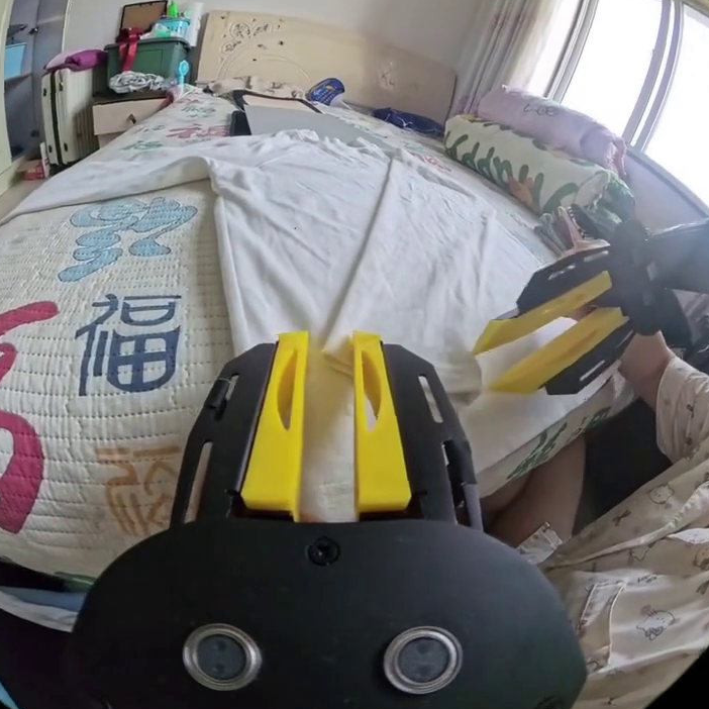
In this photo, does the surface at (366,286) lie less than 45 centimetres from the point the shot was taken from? yes
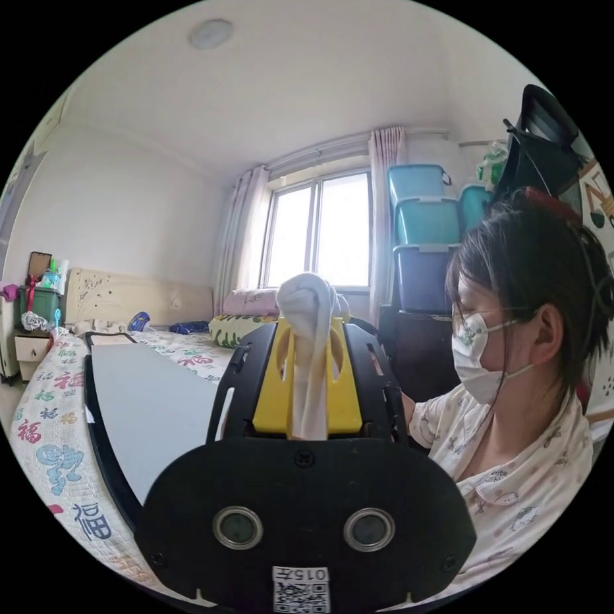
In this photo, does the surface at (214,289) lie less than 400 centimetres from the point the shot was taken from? yes
